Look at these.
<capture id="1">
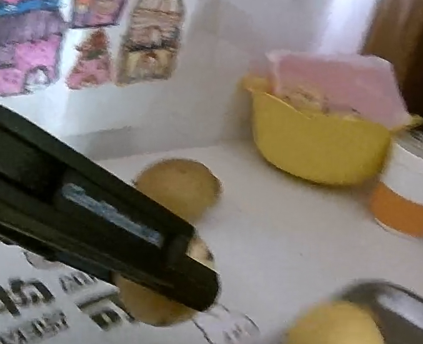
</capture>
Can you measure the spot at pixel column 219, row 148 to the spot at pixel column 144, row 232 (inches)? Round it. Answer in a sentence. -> Measured point to point, the spot at pixel column 219, row 148 and the spot at pixel column 144, row 232 are 19 inches apart.
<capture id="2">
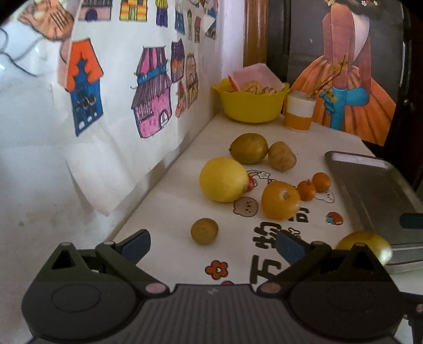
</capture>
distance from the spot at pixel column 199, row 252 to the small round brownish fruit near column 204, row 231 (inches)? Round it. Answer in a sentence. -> As the crow flies, the spot at pixel column 199, row 252 to the small round brownish fruit near column 204, row 231 is 1 inch.
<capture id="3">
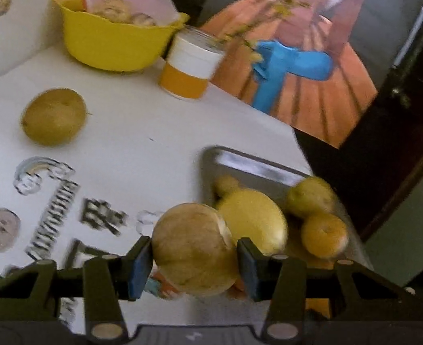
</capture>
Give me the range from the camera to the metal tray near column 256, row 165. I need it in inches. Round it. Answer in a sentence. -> Measured from the camera, the metal tray near column 256, row 165 is 15 inches away.
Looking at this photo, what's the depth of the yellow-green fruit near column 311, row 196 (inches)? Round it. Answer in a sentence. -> The camera sees the yellow-green fruit near column 311, row 196 at a depth of 12 inches.
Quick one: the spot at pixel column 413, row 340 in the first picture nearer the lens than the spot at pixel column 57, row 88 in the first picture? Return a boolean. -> true
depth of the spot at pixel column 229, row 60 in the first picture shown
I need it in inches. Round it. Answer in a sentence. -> From the lens, the spot at pixel column 229, row 60 in the first picture shown is about 23 inches away.
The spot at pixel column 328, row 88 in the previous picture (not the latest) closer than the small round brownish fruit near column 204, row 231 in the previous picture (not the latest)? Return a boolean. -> false
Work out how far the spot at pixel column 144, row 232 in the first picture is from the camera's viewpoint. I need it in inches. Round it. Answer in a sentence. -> Along the camera's viewing axis, the spot at pixel column 144, row 232 in the first picture is 5 inches out.
